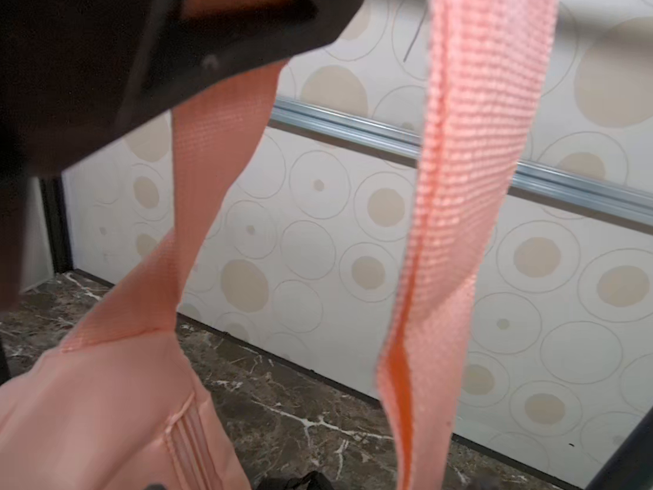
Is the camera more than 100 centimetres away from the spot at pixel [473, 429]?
No
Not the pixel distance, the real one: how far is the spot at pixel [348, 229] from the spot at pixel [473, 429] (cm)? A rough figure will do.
About 40 centimetres
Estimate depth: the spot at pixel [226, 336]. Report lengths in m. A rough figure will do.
About 0.77 metres
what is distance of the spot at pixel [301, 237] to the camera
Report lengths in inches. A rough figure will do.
About 27 inches
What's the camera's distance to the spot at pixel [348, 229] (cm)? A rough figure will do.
About 65 centimetres
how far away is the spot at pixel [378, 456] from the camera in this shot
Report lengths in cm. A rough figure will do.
About 60 centimetres
